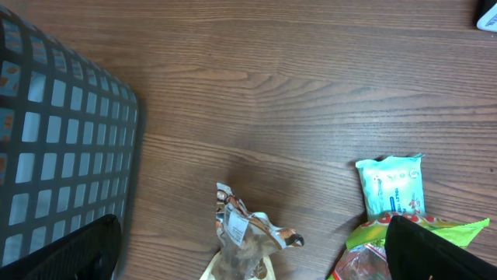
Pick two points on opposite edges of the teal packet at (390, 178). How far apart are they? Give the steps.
Real size ≈ 7.1 cm
Endpoints: (388, 157), (395, 211)
Size in pixels = √((395 - 388)² + (211 - 157)²) = 54 px
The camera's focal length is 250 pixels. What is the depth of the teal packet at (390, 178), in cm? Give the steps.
Distance from the camera = focal length · real size / size in pixels = 250 · 7.1 / 54 = 32.9 cm
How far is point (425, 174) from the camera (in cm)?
34.9
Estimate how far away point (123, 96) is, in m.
0.346
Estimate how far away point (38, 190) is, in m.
0.232
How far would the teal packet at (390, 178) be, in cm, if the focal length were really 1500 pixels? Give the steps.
Distance from the camera = focal length · real size / size in pixels = 1500 · 7.1 / 54 = 197.2 cm
